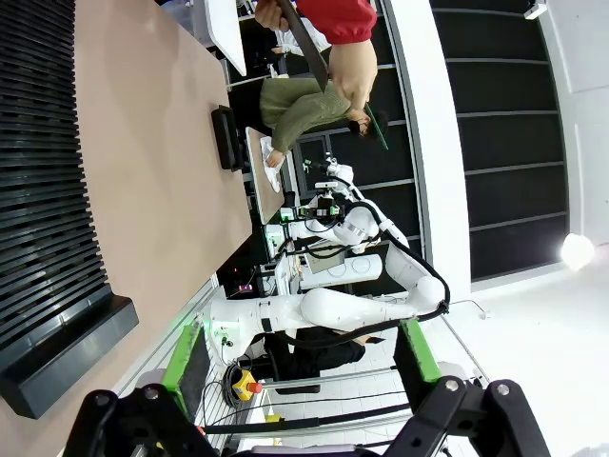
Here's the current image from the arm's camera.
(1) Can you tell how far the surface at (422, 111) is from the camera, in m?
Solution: 4.46
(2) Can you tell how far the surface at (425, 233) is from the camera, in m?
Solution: 5.00
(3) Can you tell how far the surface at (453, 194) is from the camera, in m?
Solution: 4.72
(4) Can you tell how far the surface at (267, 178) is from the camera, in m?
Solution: 2.41
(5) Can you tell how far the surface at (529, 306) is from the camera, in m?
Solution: 4.24
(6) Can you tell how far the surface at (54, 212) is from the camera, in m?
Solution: 0.25
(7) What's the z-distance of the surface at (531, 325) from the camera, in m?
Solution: 3.80
